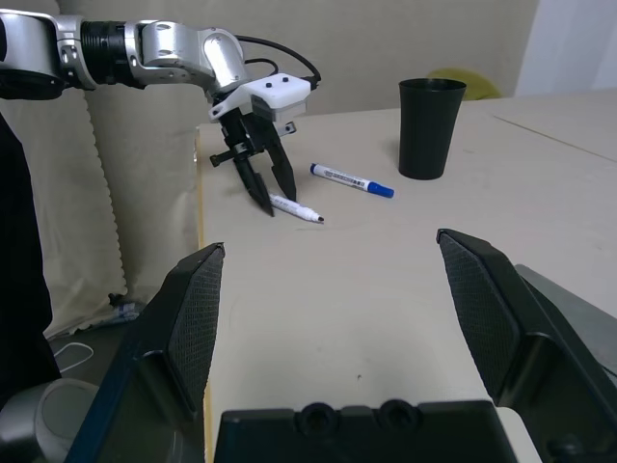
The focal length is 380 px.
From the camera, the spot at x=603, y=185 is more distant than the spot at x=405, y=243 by 99 mm.
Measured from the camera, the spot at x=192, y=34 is 395 mm away.
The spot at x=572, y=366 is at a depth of 72 mm.
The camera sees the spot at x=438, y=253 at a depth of 378 mm.
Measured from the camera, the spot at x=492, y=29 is 1124 mm away.
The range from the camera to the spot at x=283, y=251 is 389 mm.
